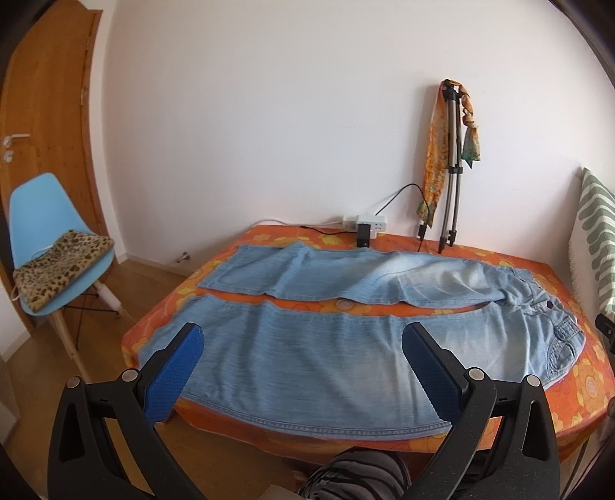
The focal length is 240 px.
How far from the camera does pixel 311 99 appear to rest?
585mm

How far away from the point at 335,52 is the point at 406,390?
78.8 centimetres

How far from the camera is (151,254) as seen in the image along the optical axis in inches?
48.65

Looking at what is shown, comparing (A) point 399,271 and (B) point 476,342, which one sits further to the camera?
(A) point 399,271

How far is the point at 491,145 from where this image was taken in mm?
467

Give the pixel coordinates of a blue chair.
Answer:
(50, 238)

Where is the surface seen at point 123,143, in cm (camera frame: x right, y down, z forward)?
(-96.3, -60.3, 89.6)

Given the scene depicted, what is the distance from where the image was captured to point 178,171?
86.6 centimetres

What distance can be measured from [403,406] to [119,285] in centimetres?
150.6

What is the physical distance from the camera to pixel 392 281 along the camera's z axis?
0.48 metres

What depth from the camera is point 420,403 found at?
239mm

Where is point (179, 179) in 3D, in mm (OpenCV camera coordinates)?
(-532, -329, 884)

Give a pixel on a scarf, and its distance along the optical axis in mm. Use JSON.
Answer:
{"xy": [437, 159], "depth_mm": 527}

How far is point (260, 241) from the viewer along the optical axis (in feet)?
2.38

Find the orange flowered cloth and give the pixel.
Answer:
(588,388)

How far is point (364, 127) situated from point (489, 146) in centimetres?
38.5

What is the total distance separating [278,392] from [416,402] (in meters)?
0.18

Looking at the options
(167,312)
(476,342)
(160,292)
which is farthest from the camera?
(160,292)

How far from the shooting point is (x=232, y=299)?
464 millimetres

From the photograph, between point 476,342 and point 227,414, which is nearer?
point 227,414
